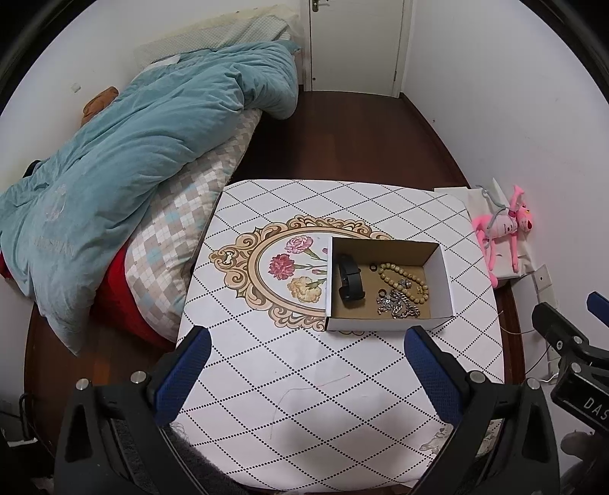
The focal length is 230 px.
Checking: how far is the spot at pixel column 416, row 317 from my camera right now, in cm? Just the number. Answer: 33.2
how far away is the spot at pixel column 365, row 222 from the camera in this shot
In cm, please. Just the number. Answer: 43.2
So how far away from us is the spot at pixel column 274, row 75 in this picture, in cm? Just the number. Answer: 84.3
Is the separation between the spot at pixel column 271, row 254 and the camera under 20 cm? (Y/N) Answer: N
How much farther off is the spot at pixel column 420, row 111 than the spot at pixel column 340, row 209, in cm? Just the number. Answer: 102.4
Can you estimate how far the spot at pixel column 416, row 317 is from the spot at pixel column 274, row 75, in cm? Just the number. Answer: 113.0
